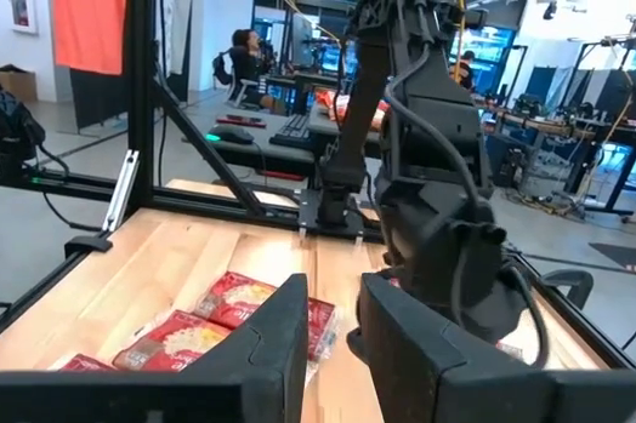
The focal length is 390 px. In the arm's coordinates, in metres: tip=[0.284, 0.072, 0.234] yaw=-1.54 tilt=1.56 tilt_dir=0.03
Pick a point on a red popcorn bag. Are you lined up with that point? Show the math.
Red popcorn bag: pixel (172, 343)
Spot straight below the gripper: below the image
Offset right in the image: about -0.111 m
Offset up in the image: about 0.244 m
Image right, in the arm's axes = (cos(yaw), sin(yaw)) = (cos(-1.54), sin(-1.54)) = (0.031, -1.000)
Image up, in the arm's axes = (-sin(yaw), cos(yaw)) = (1.000, 0.031)
Move = offset right * image right + offset up * image up = -0.111 * (0.031, -1.000) + 0.244 * (1.000, 0.031) = (0.241, 0.119) m
Goal = tip + move = (0.284, 0.072) + (0.241, 0.119) = (0.525, 0.191) m
Distance to move = sqrt(0.241^2 + 0.119^2) = 0.269 m
Lined up (within 0.02 m)? 0.269 >= 0.02, so no
